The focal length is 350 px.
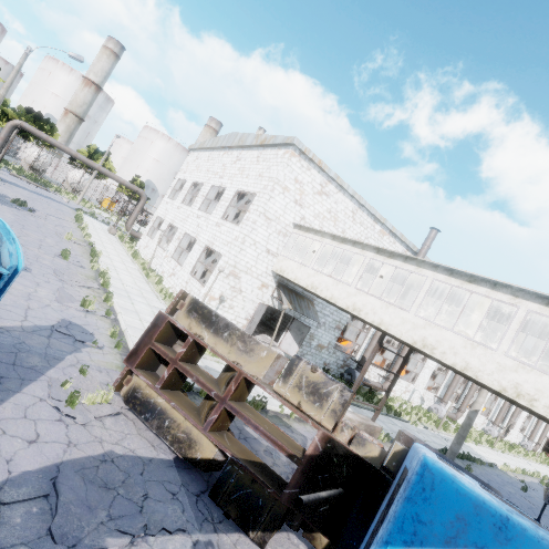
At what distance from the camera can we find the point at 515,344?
132 ft

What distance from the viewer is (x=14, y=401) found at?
6.68 meters

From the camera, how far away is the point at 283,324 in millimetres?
28245

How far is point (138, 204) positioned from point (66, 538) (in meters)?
35.2

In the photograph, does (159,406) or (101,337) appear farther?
(101,337)

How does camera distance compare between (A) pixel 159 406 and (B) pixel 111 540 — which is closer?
(B) pixel 111 540

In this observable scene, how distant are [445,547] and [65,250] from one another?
61.3ft

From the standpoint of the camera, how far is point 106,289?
653 inches

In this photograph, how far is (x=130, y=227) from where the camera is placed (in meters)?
36.5

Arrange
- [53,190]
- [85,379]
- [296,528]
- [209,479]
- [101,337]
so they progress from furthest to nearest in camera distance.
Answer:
1. [53,190]
2. [101,337]
3. [85,379]
4. [209,479]
5. [296,528]

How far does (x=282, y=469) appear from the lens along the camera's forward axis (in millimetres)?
9313

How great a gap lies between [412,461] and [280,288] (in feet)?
53.5

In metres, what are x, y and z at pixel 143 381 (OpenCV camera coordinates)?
(-2.95, 2.40, 8.18)

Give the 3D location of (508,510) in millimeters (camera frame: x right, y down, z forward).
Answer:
(2579, 2592, 3871)

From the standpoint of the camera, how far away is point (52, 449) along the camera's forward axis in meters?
6.06

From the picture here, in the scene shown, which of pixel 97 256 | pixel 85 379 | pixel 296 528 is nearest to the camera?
pixel 296 528

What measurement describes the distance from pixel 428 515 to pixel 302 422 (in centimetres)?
988

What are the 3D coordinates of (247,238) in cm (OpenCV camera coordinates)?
(-145, -199, 1933)

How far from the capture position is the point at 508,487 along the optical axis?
21085 millimetres

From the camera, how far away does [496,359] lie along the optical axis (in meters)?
10.2

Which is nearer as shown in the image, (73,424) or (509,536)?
(509,536)

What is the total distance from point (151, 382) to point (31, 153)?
58619mm

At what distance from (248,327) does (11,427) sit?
47.9ft
